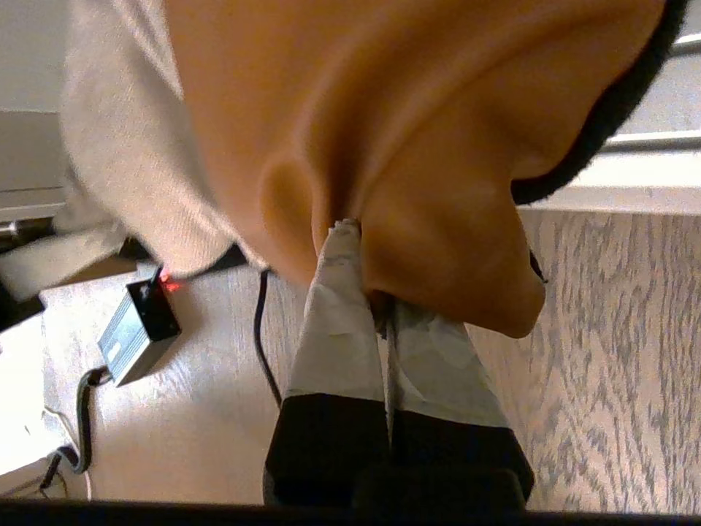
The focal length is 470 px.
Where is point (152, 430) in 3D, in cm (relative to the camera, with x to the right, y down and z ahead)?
(-37.2, 31.3, 85.5)

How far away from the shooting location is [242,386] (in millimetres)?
617

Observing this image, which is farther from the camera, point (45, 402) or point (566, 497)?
point (45, 402)

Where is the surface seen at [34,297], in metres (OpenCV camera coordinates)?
(-0.172, 0.019, 0.245)

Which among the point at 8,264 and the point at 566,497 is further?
the point at 566,497

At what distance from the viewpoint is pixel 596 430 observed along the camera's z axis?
1.065 feet

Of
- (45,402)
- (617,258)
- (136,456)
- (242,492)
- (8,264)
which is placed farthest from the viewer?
(45,402)

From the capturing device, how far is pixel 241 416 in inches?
24.96

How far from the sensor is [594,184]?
23.8 cm

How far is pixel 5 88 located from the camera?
1.551 ft

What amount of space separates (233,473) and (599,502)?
19.88 inches

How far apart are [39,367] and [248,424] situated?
99.1 cm

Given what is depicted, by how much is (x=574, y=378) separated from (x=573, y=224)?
0.106 meters

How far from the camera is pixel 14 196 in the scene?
0.504 meters

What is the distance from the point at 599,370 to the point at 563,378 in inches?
1.00

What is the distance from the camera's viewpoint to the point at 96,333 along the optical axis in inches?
36.88

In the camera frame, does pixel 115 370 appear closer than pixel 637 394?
No

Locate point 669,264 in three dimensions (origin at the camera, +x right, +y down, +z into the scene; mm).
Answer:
(184, 1, 278)

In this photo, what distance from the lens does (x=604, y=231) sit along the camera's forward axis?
297 millimetres

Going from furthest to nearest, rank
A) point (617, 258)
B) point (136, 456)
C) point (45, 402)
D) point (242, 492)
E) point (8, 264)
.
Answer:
point (45, 402), point (136, 456), point (242, 492), point (617, 258), point (8, 264)

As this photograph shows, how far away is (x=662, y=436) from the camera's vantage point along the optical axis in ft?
0.980

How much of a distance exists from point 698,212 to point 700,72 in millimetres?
59

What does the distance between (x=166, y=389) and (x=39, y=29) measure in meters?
0.552
